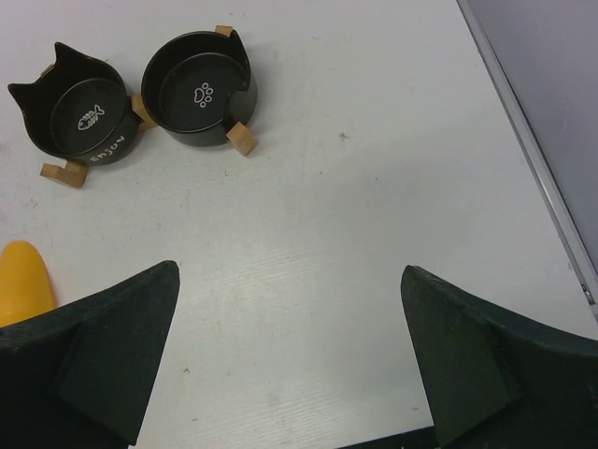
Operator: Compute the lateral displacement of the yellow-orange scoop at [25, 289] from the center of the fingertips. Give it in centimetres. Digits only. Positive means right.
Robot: -29.9
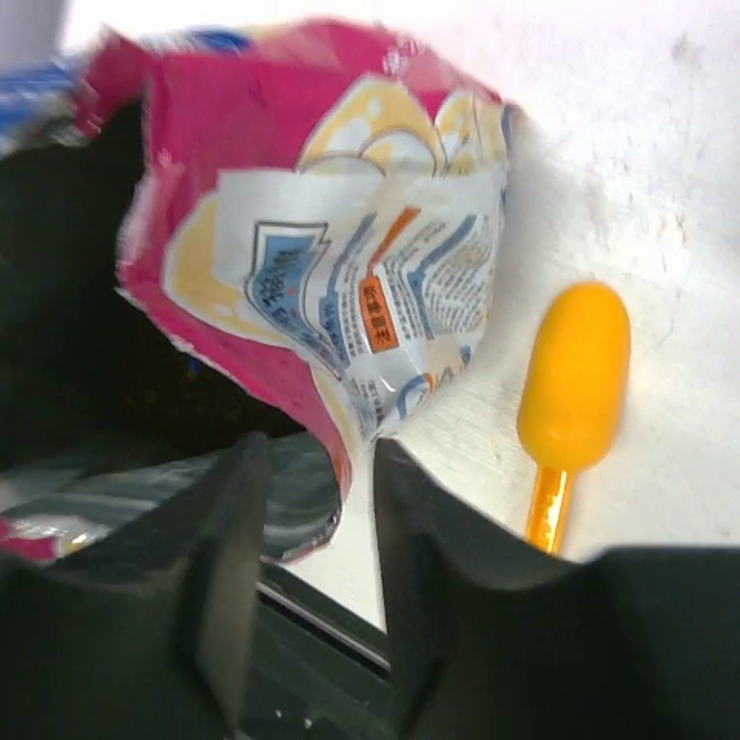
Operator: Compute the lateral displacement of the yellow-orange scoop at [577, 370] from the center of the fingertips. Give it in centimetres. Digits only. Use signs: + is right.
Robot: +14.9
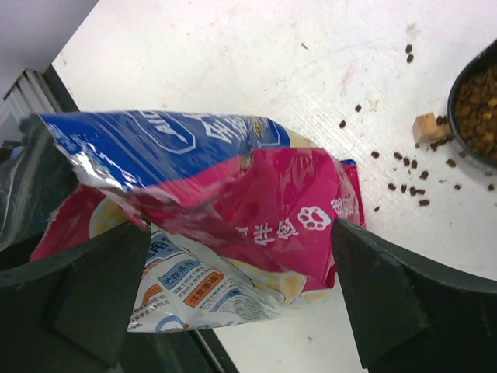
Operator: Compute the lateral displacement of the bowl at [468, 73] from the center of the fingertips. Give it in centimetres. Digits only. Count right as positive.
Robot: +21.5
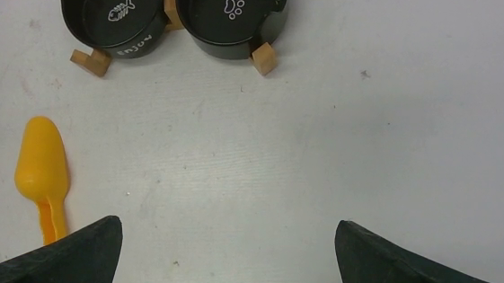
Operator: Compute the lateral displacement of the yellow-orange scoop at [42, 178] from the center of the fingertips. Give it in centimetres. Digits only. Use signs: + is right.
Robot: -23.1
